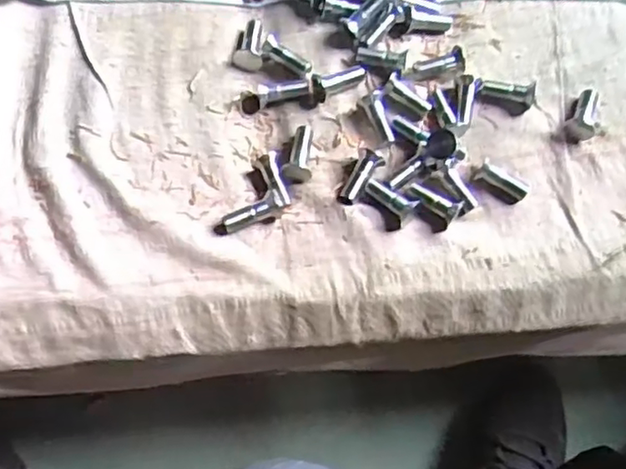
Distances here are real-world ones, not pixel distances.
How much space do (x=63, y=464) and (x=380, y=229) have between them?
0.417 metres

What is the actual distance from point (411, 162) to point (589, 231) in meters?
0.125

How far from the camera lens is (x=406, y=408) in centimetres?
67.0

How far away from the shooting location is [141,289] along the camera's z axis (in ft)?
1.265

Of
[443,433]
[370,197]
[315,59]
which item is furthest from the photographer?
[443,433]

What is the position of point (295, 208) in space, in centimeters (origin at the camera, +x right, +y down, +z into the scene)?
(-1.1, -1.7, 41.6)

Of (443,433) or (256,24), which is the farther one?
(443,433)

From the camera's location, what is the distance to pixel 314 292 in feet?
1.296

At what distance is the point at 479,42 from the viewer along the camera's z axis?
47.3 centimetres

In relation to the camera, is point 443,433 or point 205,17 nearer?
point 205,17

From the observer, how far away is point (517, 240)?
1.369ft

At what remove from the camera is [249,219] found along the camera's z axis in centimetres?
40.2

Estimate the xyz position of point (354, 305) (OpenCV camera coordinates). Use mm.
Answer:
(25, 43, 402)

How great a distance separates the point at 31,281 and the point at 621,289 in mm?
369

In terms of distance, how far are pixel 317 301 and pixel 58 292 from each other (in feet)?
0.501

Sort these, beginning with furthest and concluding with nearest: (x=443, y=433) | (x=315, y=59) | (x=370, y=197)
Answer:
(x=443, y=433) > (x=315, y=59) > (x=370, y=197)

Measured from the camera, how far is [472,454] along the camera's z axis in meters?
0.626

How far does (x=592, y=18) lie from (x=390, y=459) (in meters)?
0.451

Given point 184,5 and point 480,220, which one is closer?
point 480,220

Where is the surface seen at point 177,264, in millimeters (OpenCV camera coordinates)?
(-82, 18, 394)

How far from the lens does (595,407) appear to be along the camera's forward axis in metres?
0.723

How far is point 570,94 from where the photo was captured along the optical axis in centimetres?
46.3

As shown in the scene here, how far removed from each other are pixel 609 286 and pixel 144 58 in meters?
0.346
